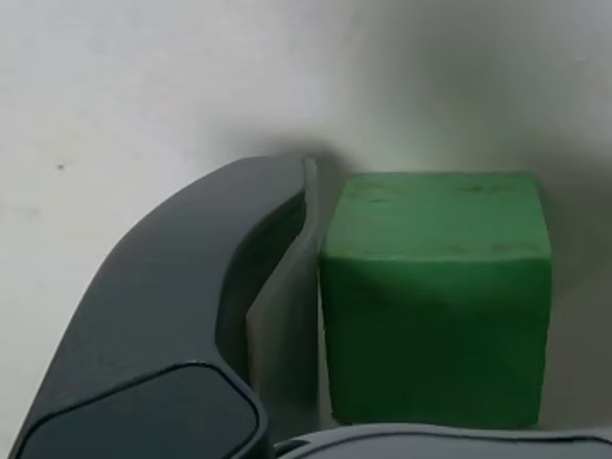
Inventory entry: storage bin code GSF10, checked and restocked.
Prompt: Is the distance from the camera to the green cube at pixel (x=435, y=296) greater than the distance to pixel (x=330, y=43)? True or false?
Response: False.

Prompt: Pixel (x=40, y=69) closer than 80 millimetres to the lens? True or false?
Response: False.

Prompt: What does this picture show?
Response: A green block sits on a pale surface beside a dark grey gripper finger.

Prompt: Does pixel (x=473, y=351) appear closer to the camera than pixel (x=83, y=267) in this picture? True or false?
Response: True.

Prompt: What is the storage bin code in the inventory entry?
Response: The bin code is GSF10.

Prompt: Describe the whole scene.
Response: A close-up view looks down at a pale, plain surface with soft shadows on it. A dark grey, curved gripper finger comes in from the lower left, next to a green block with a lighter top face. Part of another grey piece, likely also the gripper's, shows along the bottom right edge.

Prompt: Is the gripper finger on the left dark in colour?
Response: Yes, it is dark grey.

